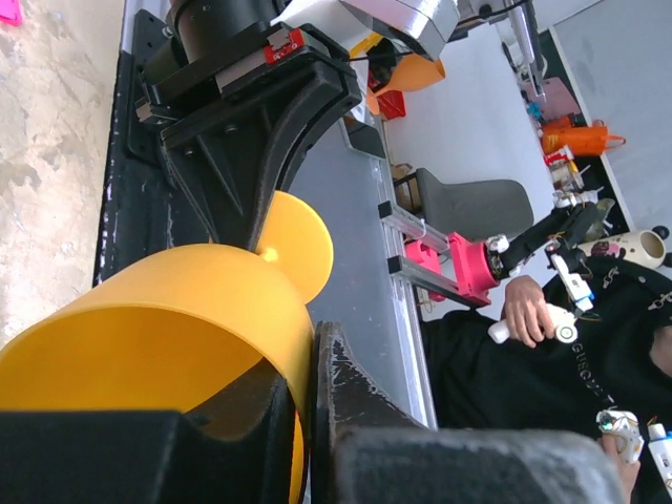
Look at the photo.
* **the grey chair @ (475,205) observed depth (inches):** 97
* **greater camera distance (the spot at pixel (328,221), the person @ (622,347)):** person @ (622,347)
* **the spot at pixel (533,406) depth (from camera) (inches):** 36
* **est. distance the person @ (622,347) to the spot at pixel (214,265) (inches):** 38
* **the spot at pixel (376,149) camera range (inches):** 36
